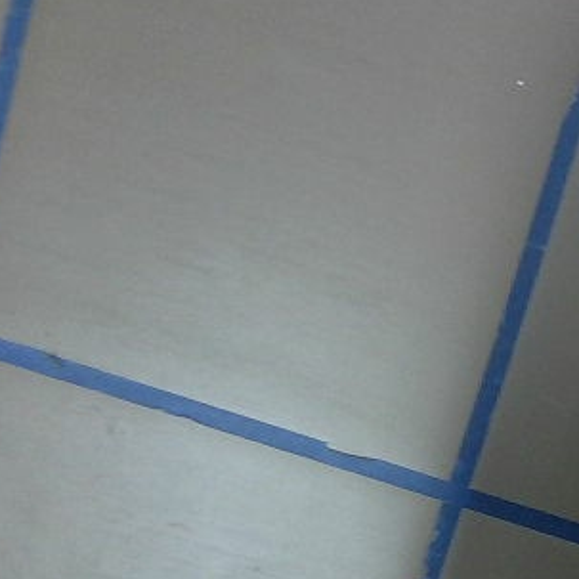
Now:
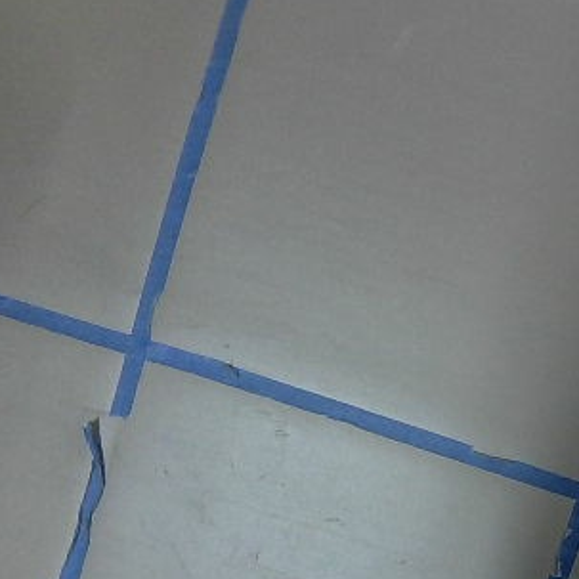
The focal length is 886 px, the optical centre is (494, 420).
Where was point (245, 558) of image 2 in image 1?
[82, 567]
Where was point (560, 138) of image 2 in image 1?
[414, 100]
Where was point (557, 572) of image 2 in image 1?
[424, 578]
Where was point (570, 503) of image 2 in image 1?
[435, 504]
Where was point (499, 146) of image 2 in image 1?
[345, 109]
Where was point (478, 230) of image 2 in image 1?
[325, 204]
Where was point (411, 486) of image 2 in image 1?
[261, 487]
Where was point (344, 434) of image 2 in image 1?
[185, 432]
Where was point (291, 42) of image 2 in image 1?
out of view
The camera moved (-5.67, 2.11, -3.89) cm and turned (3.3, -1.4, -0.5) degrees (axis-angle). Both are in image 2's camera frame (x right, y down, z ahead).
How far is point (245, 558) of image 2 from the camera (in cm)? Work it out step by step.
In image 1: (82, 567)
Lens distortion: small
Without the rotation = (82, 567) rotated by (-3.3, 1.4, 0.5) degrees = (102, 615)
Disparity in x = 102 - 245 = -143 px
Pixels from centre = 102 - 494 = -392 px
Depth = (focal length × move right - pixels from centre × move ahead) / disparity = (886 × (-5.67) - (-392) × (-3.89)) / (-143) = (-5023.62 - 1524.88) / (-143) = -6548.5 / (-143) = 45.8 cm
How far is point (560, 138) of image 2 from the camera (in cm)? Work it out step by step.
In image 1: (414, 100)
Lens distortion: small
Without the rotation = (414, 100) rotated by (-3.3, 1.4, 0.5) degrees = (440, 157)
Disparity in x = 440 - 560 = -120 px
Pixels from centre = 440 - 494 = -54 px
Depth = (focal length × move right - pixels from centre × move ahead) / disparity = (886 × (-5.67) - (-54) × (-3.89)) / (-120) = (-5023.62 - 210.06) / (-120) = -5233.68 / (-120) = 43.6 cm
